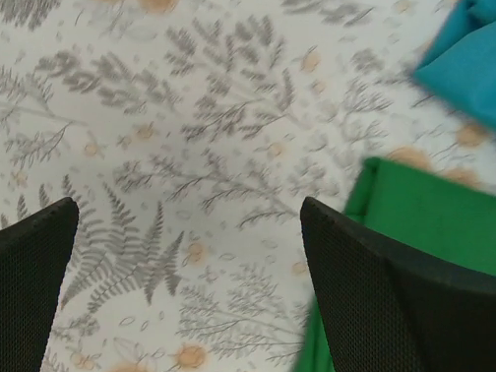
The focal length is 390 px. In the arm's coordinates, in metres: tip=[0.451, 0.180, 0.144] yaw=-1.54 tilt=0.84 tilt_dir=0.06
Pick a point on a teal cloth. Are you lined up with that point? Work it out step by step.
Teal cloth: at (463, 66)
Going straight down, the gripper lands at: (195, 178)
Error right in the picture ≈ 0.175 m
Error up in the picture ≈ 0.077 m
Picture right, in the arm's axes = (cos(yaw), sin(yaw)) = (cos(-1.54), sin(-1.54)) = (0.031, -1.000)
Picture up, in the arm's axes = (-sin(yaw), cos(yaw)) = (1.000, 0.031)
Move = error right × picture right + error up × picture up = 0.175 × (0.031, -1.000) + 0.077 × (1.000, 0.031) = (0.082, -0.173) m
Target = tip + move = (0.451, 0.180) + (0.082, -0.173) = (0.533, 0.007) m
Distance to move = √(0.082² + (-0.173)²) = 0.191 m
Lined up (within 0.02 m)? 0.191 ≥ 0.02, so no
